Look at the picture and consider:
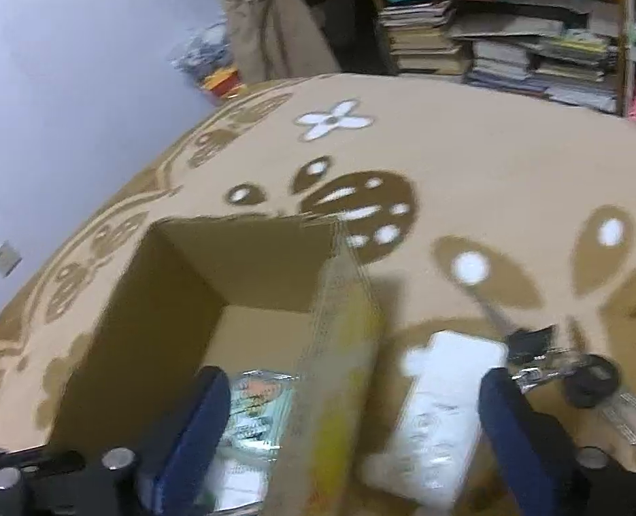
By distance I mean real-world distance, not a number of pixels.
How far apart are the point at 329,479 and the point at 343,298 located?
0.324ft

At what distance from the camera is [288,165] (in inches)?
17.90

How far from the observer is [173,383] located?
0.947 ft

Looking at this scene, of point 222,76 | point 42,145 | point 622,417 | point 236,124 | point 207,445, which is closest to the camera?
point 207,445

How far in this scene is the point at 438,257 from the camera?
313mm

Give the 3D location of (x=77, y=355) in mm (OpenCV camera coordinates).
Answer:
(-254, 100, 379)

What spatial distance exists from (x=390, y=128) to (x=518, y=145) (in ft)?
0.476

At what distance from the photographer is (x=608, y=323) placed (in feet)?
0.751

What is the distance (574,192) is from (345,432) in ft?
0.887

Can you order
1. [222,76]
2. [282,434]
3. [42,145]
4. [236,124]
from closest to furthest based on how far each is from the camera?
[282,434] → [236,124] → [42,145] → [222,76]

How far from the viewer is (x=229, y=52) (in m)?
1.226

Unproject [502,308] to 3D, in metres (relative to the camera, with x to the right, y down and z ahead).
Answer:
(0.127, 0.035, 0.269)

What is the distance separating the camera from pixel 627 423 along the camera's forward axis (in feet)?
0.609

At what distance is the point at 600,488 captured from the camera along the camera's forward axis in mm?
58

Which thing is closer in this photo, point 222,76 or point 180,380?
point 180,380

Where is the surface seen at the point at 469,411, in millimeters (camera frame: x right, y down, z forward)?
(87, 89, 220)

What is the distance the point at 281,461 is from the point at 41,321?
46.3 centimetres

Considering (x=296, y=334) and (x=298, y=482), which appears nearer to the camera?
(x=298, y=482)

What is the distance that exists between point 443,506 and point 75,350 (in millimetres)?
381

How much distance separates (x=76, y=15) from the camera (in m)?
0.972

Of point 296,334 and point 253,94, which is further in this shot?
point 253,94

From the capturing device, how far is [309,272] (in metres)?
0.269

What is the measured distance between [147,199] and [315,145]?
0.850 feet
